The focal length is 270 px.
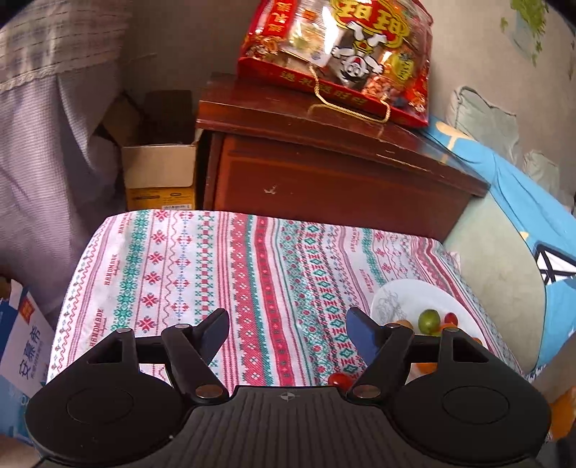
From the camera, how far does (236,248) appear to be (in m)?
0.32

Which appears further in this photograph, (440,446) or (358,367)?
(358,367)

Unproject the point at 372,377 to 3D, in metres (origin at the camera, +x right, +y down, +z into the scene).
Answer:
(0.023, 0.036, 0.066)

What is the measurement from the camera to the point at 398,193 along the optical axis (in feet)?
1.19

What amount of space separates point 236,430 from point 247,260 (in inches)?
10.69

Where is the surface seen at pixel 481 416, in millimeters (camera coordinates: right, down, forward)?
(45, 39, 41)

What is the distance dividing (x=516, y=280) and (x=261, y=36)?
603mm

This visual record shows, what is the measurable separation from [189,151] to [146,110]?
0.32 meters

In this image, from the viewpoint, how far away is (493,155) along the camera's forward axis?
38.7cm

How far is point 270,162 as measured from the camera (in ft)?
0.95

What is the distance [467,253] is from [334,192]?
0.32 m

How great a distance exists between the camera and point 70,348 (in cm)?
16.5

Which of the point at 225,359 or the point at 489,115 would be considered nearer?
the point at 225,359

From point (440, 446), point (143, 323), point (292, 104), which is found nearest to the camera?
point (440, 446)

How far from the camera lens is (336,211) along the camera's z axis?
362 mm

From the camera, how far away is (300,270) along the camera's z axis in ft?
1.08

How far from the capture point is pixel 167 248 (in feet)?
0.95

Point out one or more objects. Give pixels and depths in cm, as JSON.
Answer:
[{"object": "red snack package", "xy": [342, 61], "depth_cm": 38.3}]
